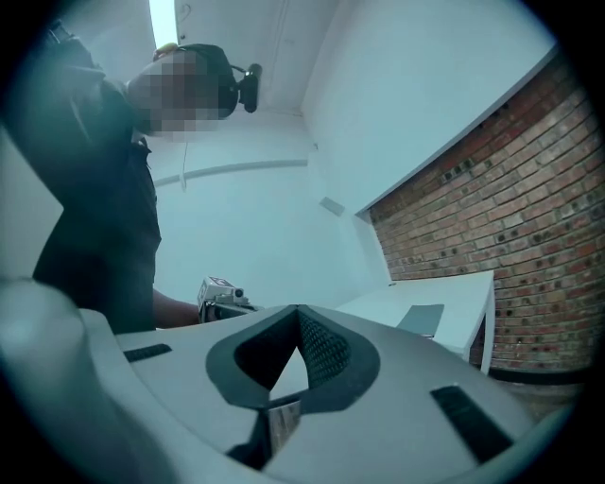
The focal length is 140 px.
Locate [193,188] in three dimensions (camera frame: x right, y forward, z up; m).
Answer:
(-1.044, 1.156, 0.467)

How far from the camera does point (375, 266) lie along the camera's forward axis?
1.13 metres

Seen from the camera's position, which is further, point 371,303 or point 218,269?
point 218,269

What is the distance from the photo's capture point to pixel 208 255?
1.03 meters

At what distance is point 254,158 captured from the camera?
1.34m

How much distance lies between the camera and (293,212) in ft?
4.21

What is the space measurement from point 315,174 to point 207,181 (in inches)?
42.56

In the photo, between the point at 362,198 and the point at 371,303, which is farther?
the point at 362,198

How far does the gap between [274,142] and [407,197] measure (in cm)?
146.2

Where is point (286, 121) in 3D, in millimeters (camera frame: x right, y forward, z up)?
(-192, 1626, 1564)

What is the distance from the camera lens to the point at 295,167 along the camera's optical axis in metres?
1.45

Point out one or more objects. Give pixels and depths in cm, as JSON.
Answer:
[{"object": "notebook", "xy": [423, 319], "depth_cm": 41.7}]

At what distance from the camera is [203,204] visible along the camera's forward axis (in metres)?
1.13

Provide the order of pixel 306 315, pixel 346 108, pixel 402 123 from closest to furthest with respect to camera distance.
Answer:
pixel 306 315 → pixel 402 123 → pixel 346 108

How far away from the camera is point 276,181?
4.418ft

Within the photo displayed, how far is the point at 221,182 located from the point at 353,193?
1.23 metres

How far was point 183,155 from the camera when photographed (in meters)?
1.20

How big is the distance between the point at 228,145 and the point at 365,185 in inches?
58.74
